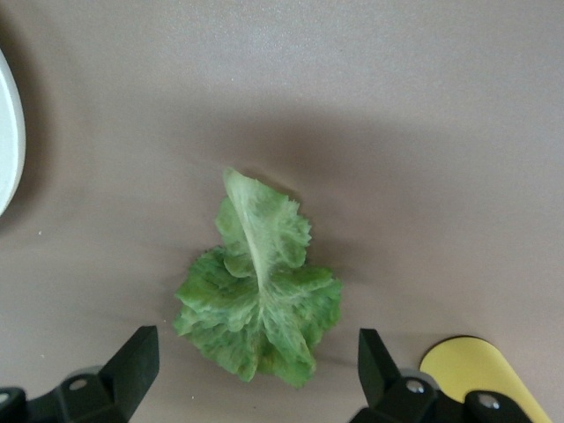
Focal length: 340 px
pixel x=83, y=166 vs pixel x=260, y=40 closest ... pixel x=260, y=40
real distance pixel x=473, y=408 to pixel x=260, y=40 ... 7.6 in
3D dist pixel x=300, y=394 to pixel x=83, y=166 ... 9.6 in
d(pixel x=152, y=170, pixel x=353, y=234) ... 5.5 in
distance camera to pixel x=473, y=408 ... 3.7 in
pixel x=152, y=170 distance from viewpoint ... 8.8 in
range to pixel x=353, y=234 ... 9.1 in
